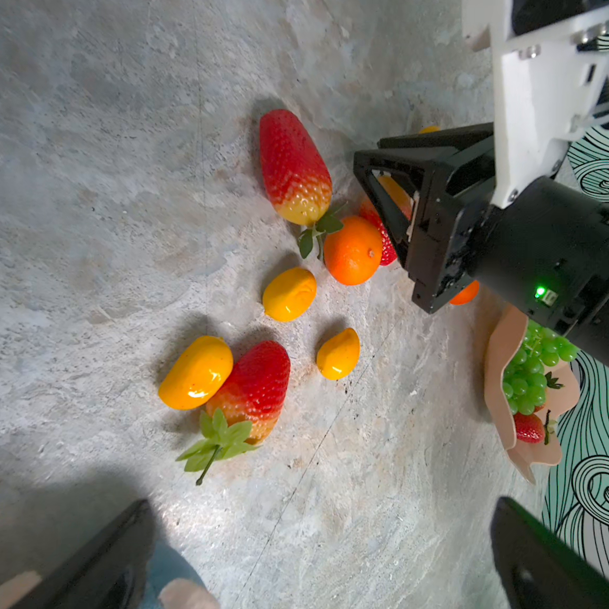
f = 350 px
How wide is the red strawberry located at [295, 171] from the gripper's point of view? A rough figure will do. Don't use digits.
Answer: thirty-five millimetres
Tell me the distance from the viewpoint to the red strawberry located at [295, 171]. A rough figure will do. Don't use digits.
Answer: one hundred ninety-two millimetres
